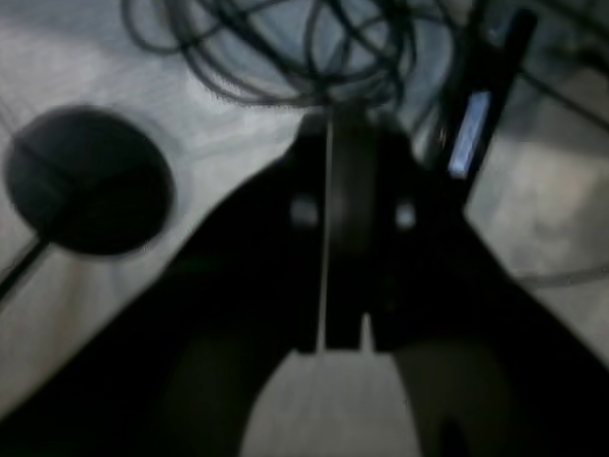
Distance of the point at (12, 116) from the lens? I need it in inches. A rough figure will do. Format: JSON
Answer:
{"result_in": 10}
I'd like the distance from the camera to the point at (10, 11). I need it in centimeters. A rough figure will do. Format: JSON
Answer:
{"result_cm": 24}
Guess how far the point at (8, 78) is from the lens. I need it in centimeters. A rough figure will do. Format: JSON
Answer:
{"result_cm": 26}
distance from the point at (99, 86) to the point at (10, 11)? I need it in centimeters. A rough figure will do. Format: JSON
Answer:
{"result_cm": 5}
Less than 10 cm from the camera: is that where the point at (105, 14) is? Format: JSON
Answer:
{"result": false}
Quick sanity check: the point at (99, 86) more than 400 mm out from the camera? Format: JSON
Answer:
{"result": false}
